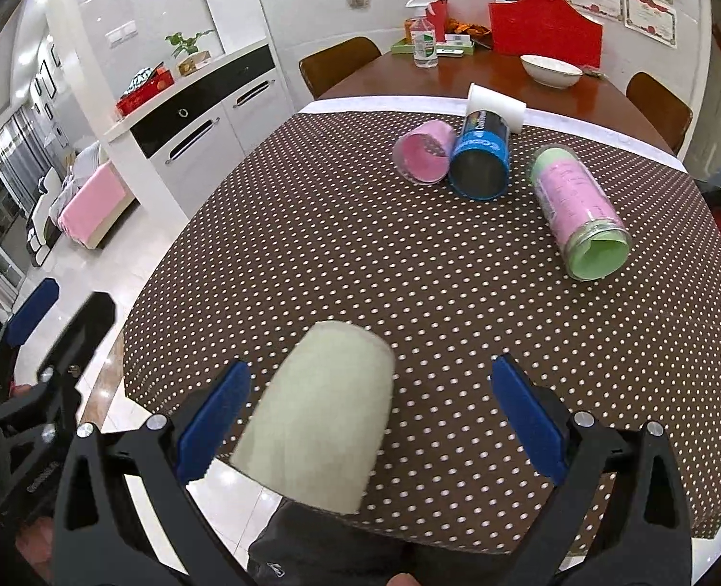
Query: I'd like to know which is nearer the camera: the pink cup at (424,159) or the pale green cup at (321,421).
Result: pale green cup
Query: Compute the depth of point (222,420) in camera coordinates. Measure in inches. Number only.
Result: 3.4
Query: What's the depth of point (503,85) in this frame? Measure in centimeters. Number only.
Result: 49.4
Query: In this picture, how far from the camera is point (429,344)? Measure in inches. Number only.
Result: 8.9
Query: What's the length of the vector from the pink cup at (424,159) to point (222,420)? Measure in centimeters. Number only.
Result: 31.9
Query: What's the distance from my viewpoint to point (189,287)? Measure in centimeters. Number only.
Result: 31.4
